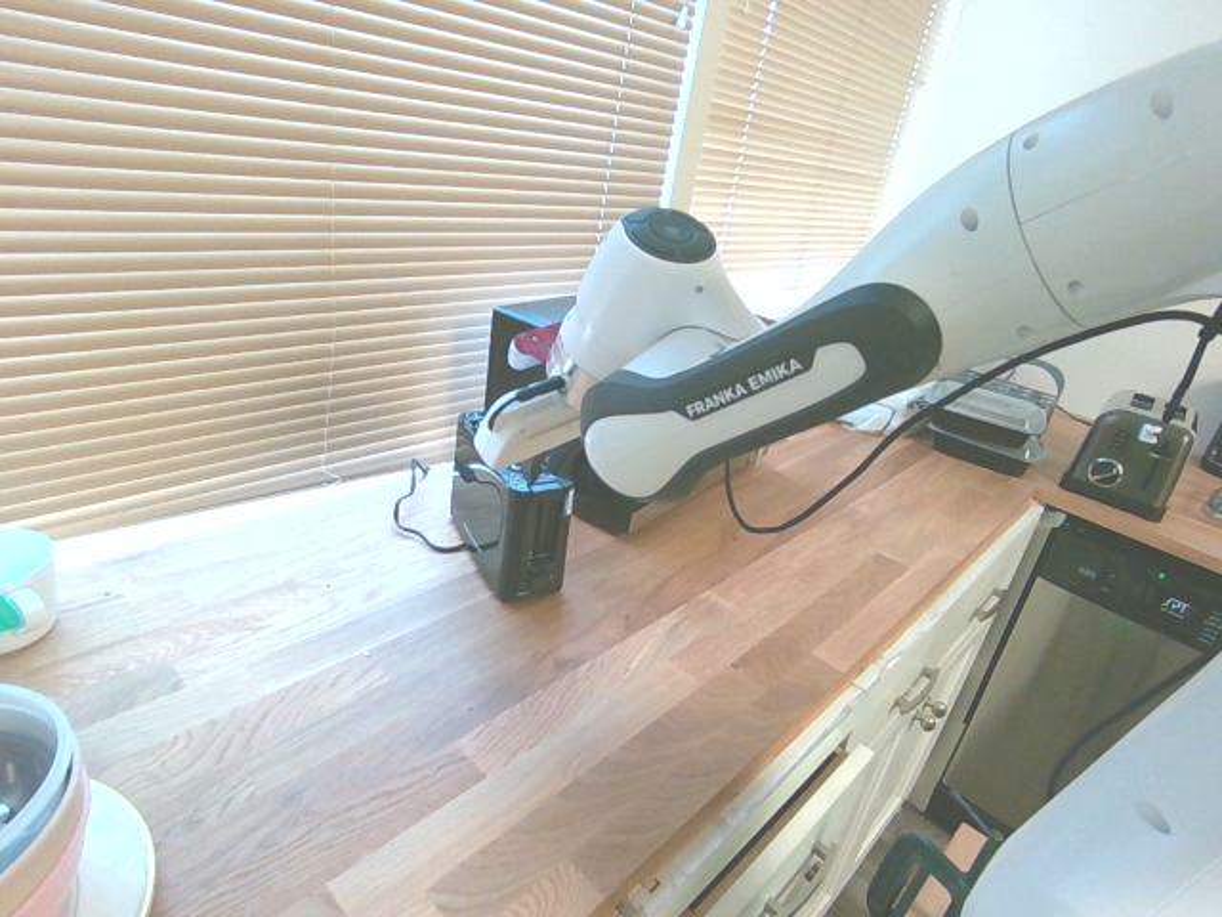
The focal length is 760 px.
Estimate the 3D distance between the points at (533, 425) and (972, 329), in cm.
36.0
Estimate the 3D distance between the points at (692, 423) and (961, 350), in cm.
15.7
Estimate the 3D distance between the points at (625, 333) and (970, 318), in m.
0.252
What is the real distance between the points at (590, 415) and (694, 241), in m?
0.145
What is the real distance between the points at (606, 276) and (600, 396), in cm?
9.6
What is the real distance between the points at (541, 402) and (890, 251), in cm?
32.8
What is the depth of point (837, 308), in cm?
40.4
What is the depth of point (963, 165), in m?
0.402
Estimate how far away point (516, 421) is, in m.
0.634
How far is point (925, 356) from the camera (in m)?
0.393
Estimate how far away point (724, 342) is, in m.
0.549
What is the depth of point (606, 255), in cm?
54.9
